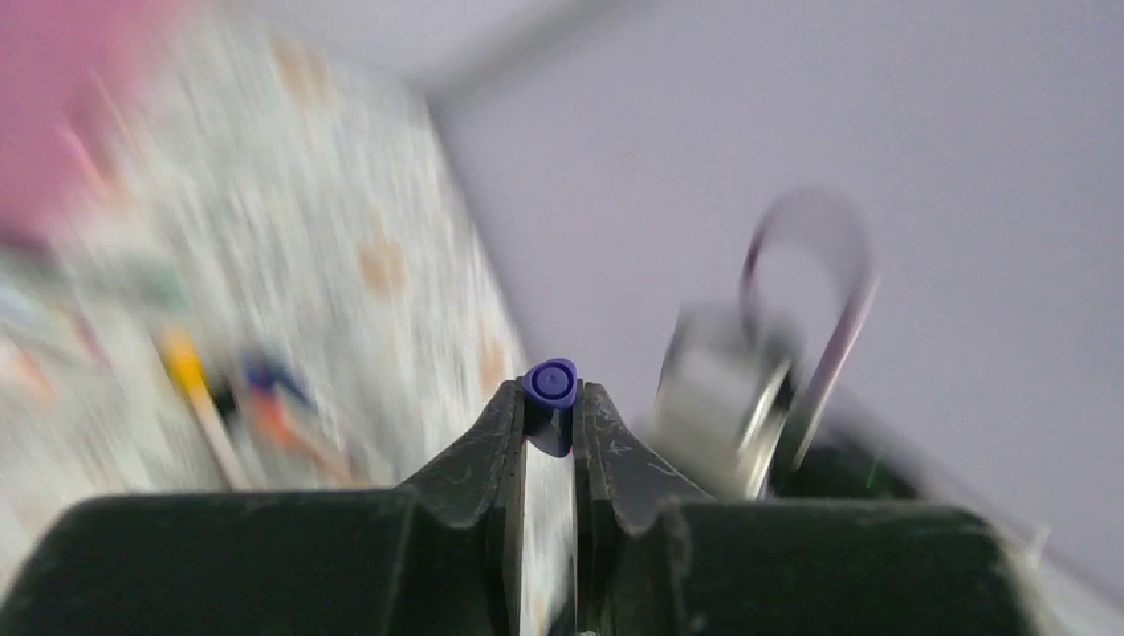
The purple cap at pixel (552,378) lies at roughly 0.130 meters from the camera.
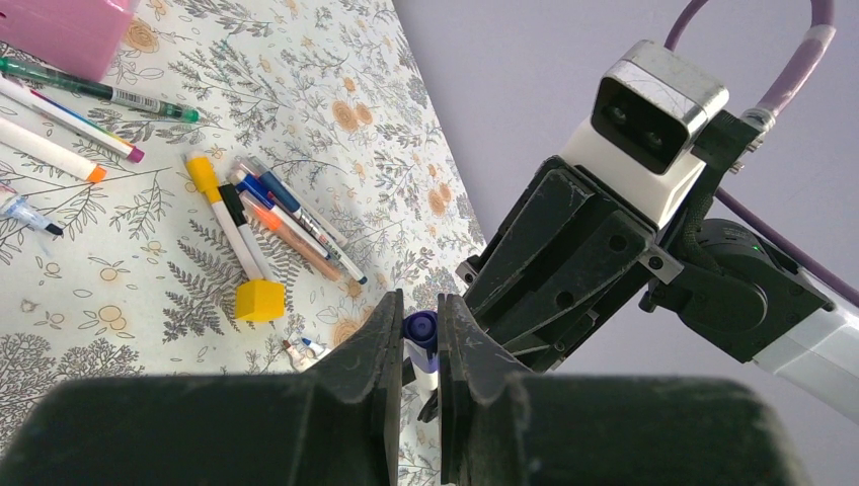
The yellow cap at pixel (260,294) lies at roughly 0.315 meters from the camera.
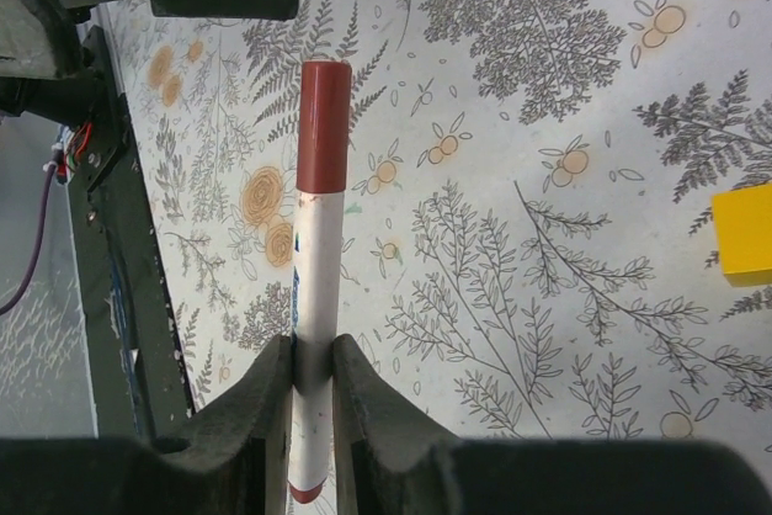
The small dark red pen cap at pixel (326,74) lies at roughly 0.122 meters from the camera.
